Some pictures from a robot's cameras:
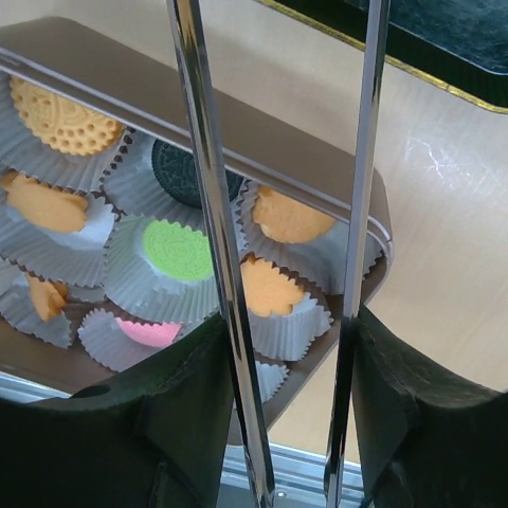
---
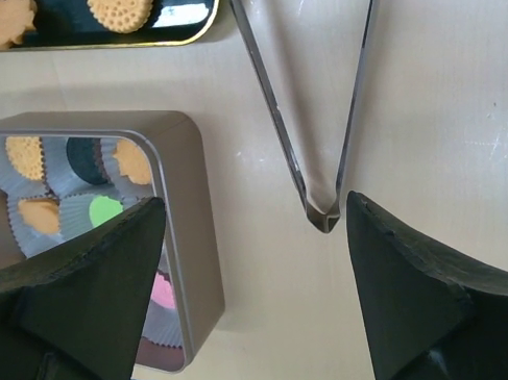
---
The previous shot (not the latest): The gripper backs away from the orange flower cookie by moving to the right.
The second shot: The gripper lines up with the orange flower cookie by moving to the left.
